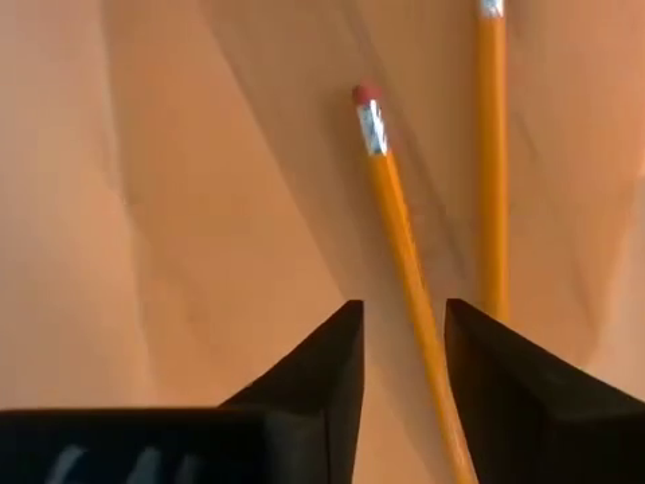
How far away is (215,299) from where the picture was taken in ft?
0.520

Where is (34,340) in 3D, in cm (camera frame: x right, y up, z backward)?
(-10.4, -3.6, -16.7)

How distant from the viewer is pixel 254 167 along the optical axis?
0.463 feet

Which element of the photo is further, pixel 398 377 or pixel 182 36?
pixel 398 377

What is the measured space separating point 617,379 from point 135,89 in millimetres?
205

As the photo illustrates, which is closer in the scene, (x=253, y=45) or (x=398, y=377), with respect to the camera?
(x=253, y=45)

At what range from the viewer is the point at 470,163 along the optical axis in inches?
5.38

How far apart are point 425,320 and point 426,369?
0.072ft

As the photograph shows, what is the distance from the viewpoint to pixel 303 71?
0.130 m

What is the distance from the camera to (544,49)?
4.87 inches

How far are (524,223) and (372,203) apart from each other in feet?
0.174

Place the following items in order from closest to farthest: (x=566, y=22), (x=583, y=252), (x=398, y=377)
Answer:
(x=566, y=22) < (x=583, y=252) < (x=398, y=377)

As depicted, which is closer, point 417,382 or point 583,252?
point 583,252

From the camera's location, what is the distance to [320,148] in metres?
0.138

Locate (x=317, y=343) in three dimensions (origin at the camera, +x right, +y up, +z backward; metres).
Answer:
(-0.001, -0.018, -0.078)

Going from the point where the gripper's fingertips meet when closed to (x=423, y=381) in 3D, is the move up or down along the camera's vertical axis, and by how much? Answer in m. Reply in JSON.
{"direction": "down", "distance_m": 0.036}

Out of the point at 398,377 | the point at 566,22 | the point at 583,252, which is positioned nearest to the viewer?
the point at 566,22

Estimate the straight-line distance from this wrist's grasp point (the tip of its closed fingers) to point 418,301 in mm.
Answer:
49

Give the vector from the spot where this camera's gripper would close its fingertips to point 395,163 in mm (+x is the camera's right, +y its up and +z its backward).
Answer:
(2, 44, -30)

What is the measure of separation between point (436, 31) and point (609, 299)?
0.376 ft

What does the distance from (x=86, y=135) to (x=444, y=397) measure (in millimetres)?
156

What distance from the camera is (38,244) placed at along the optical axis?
154 millimetres

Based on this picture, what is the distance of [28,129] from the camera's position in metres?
0.141

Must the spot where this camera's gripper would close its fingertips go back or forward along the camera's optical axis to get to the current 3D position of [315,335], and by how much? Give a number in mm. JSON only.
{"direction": "back", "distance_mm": 25}

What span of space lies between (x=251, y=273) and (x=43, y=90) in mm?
82

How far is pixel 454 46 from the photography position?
0.125 metres

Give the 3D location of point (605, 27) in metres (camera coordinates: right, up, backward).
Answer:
(0.084, 0.064, -0.120)
